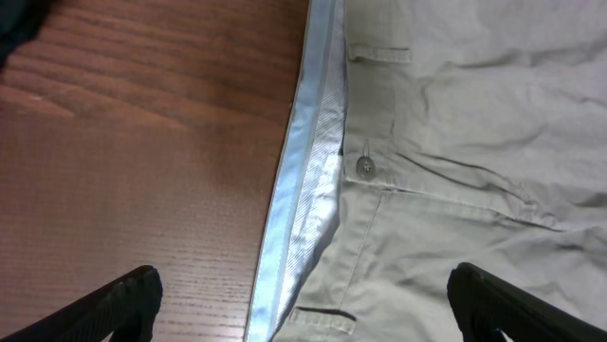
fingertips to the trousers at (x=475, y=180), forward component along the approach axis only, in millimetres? 152 mm more.
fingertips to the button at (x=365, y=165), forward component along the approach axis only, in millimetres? 141 mm more.
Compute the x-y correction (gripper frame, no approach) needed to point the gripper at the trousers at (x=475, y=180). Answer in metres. Move the gripper 0.140 m right and 0.045 m down.
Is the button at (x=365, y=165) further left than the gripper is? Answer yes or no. no
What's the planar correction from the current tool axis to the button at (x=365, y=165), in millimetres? The alignment correction needed for the button at (x=365, y=165) in the tool frame is 46 mm right and 27 mm down.
